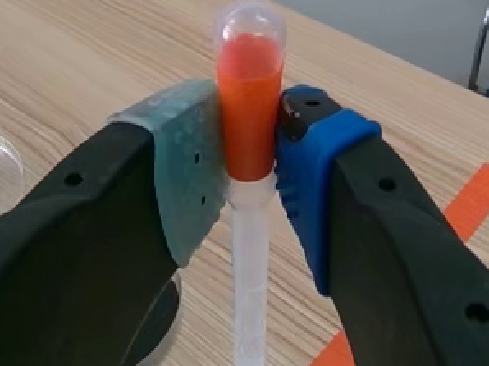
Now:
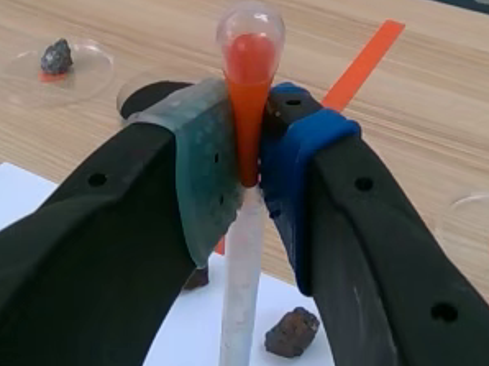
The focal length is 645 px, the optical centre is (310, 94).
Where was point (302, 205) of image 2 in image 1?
on the gripper
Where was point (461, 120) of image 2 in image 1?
out of view
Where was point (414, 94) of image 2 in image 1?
out of view
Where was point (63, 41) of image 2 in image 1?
out of view
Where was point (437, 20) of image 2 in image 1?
out of view
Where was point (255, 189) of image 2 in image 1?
on the gripper
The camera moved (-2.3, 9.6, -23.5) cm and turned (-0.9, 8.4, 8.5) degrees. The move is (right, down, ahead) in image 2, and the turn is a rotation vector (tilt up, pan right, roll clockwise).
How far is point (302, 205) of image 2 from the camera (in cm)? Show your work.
Same point in image 1: it moves with the camera, so can't triangulate
Estimated depth ≈ 9.9 cm
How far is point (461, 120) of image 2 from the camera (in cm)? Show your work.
Same point in image 1: out of view, so can't triangulate
Estimated depth ≈ 50.6 cm
